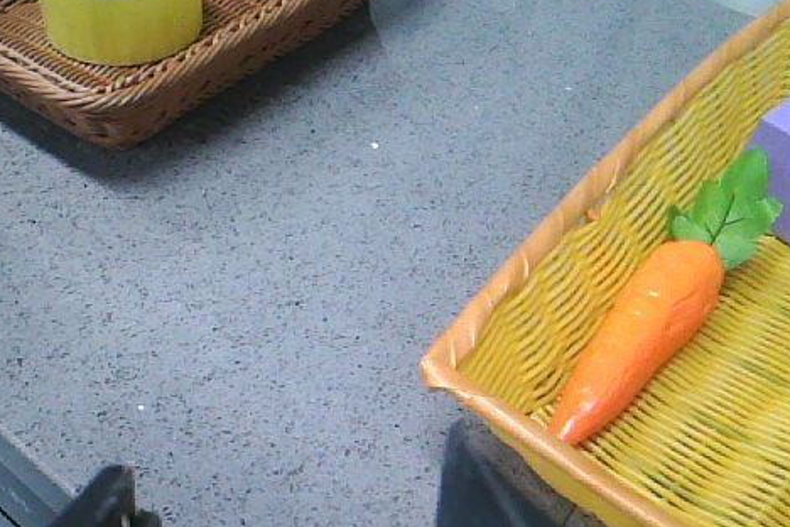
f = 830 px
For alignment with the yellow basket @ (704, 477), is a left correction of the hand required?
No
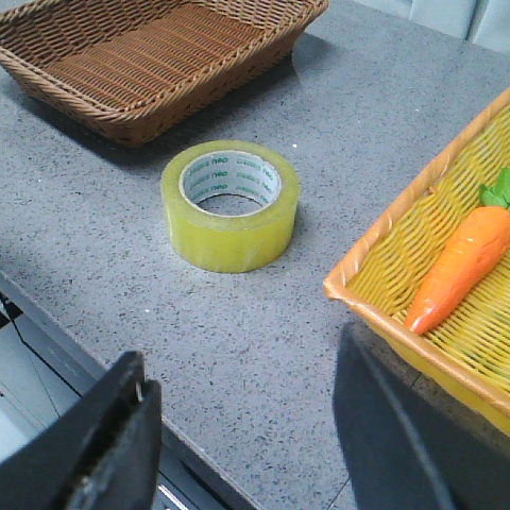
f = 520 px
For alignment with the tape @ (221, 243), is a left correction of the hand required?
Yes
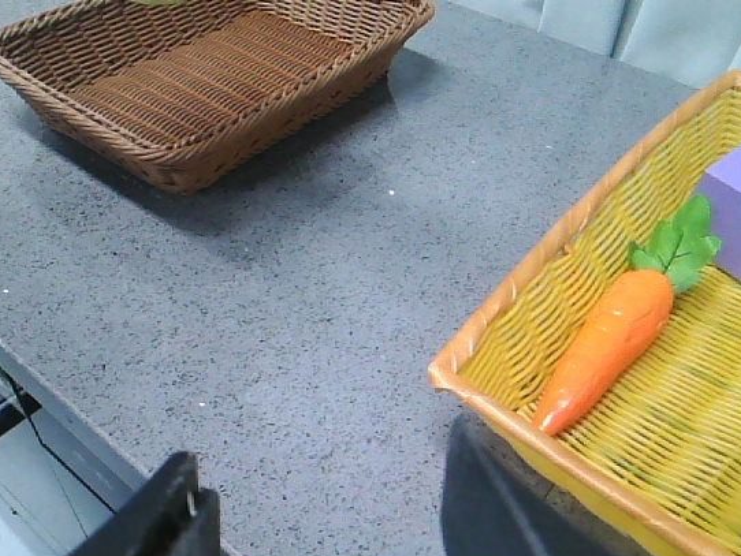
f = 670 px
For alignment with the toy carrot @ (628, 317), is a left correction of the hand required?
No
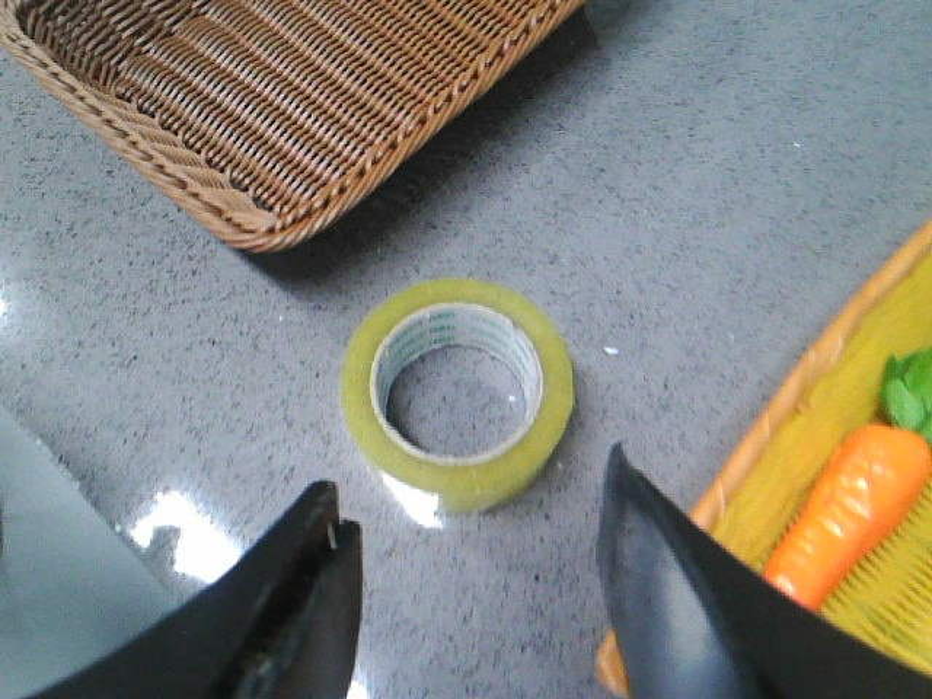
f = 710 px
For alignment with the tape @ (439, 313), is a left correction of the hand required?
Yes
